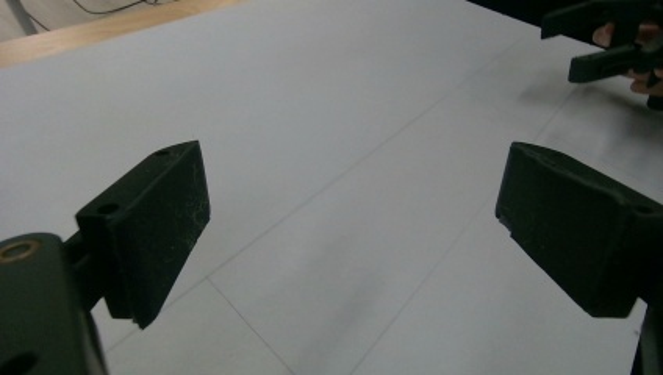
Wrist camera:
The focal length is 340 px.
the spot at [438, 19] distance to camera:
47 centimeters
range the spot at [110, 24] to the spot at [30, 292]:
48 centimeters
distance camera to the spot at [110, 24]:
42 centimeters
